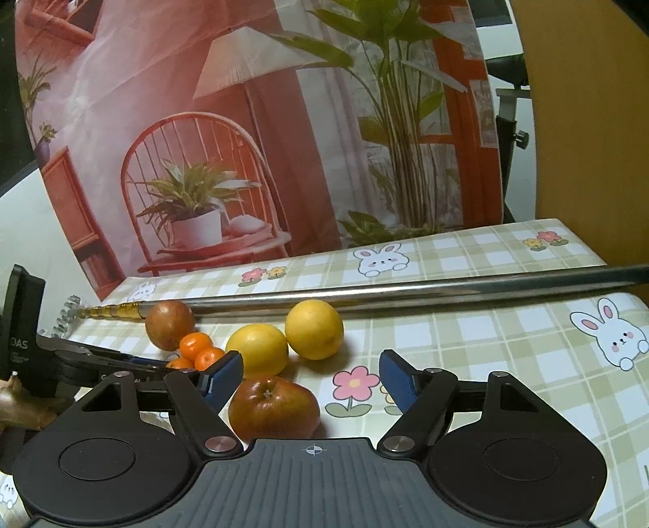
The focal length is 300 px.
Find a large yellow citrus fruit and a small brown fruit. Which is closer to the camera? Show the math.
Large yellow citrus fruit: at (314, 330), depth ~ 26.1 cm
Small brown fruit: at (170, 321), depth ~ 33.3 cm
Compare the depths: 26.1 < 33.3
Answer: large yellow citrus fruit
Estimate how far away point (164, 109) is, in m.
0.542
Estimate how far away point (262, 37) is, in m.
0.450
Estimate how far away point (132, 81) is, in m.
0.502
